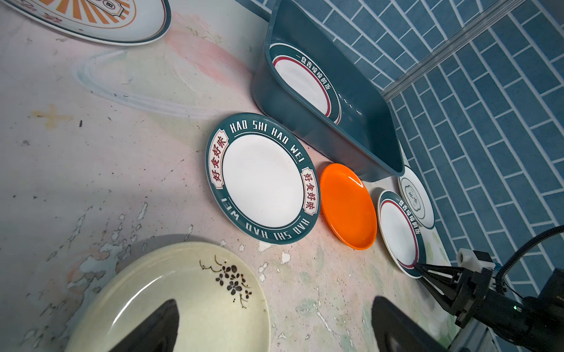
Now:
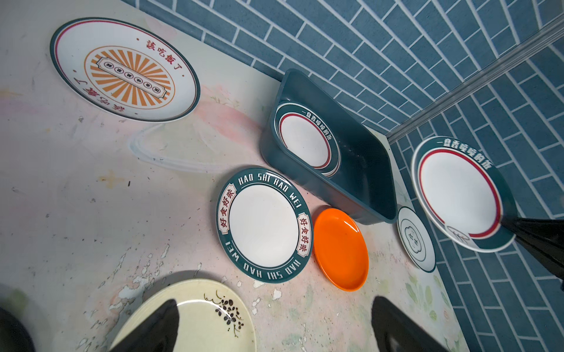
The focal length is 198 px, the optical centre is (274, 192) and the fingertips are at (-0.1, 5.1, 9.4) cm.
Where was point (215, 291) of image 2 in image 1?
[213, 256]
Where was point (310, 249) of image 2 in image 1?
[317, 206]
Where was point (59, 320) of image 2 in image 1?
out of view
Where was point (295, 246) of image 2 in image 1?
[301, 203]
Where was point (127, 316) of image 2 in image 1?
[95, 295]
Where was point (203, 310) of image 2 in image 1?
[201, 280]
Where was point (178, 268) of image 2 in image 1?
[162, 232]
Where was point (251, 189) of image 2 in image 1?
[246, 139]
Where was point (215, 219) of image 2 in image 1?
[205, 172]
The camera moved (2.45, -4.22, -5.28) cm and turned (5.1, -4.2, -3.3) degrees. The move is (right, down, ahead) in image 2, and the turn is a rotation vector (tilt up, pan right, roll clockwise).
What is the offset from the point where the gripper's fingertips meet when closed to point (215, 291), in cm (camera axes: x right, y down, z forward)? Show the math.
Same point in image 1: (213, 256)
Lens distortion: small, but non-square pixels can throw off triangulation
Depth ≈ 24.9 cm
Right of the camera ≈ -7.4 cm
Down from the camera ≈ 11.6 cm
Offset = (right, down, depth) - fingertips = (-7.4, 11.6, 24.9) - (-0.1, 5.1, 9.4) = (-7.3, 6.5, 15.5) cm
Between the fingers? no
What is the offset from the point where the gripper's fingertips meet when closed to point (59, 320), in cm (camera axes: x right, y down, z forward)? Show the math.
Same point in image 1: out of view, so can't triangulate
Depth ≈ 18.1 cm
Right of the camera ≈ -19.9 cm
Down from the camera ≈ 10.9 cm
Offset = (right, down, depth) - fingertips = (-19.9, 10.9, 18.1) - (-0.1, 5.1, 9.4) = (-19.8, 5.8, 8.7) cm
Between the fingers? no
